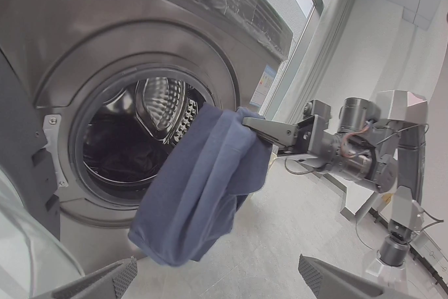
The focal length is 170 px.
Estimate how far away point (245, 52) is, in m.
0.307
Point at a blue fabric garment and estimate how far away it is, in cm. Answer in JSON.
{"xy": [219, 161], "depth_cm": 22.0}
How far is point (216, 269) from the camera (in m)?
0.650
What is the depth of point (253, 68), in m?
0.352
